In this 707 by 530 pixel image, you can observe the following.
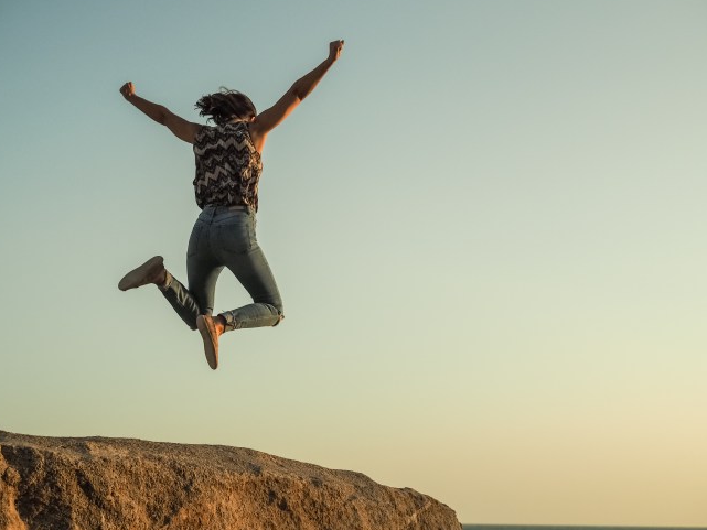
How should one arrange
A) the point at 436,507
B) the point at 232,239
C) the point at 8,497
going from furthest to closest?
the point at 436,507 → the point at 232,239 → the point at 8,497

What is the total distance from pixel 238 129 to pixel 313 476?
2.67 m

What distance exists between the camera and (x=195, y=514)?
21.8ft

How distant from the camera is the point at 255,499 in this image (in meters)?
7.19

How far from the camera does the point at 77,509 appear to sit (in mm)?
6076

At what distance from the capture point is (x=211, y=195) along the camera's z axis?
285 inches

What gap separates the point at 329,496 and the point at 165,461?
1508 mm

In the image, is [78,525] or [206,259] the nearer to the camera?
[78,525]

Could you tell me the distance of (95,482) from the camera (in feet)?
20.3

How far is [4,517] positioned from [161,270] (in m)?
1.97

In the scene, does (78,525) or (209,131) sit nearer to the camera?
(78,525)

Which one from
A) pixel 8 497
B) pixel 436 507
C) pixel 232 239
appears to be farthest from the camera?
pixel 436 507

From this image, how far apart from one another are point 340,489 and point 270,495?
750 mm

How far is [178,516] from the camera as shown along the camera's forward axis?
653cm

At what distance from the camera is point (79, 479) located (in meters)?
6.13

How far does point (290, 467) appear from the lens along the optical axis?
313 inches

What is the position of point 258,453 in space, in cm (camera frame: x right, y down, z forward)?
(-74, 147, 809)

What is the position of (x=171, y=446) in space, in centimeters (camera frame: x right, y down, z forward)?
(-130, 130, 740)

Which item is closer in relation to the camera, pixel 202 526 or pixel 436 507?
pixel 202 526

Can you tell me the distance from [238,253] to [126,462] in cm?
160

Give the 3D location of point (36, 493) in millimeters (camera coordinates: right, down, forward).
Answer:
(-1827, 1318, 5971)

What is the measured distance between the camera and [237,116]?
742cm

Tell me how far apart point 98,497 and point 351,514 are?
2285 millimetres
